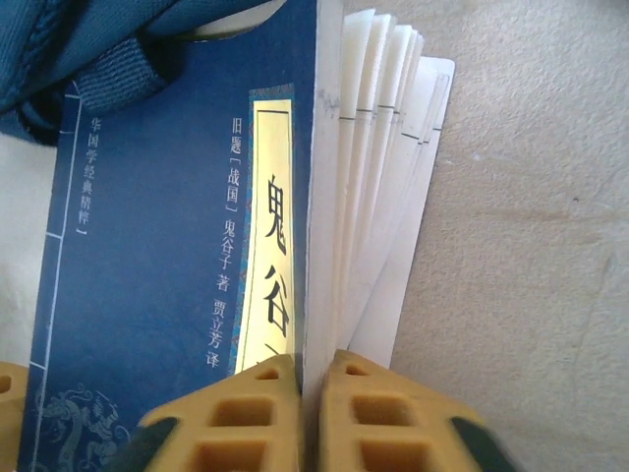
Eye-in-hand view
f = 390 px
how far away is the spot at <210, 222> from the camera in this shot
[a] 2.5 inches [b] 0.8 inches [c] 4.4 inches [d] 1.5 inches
[c]

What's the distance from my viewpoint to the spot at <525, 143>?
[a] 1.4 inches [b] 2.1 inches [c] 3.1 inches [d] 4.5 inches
[c]

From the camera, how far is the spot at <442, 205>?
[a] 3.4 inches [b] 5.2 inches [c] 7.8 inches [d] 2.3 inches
[a]

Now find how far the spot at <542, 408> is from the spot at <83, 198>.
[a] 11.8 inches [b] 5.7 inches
[b]

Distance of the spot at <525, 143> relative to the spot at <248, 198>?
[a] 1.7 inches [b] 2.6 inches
[b]

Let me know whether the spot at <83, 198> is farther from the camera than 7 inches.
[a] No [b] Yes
[a]

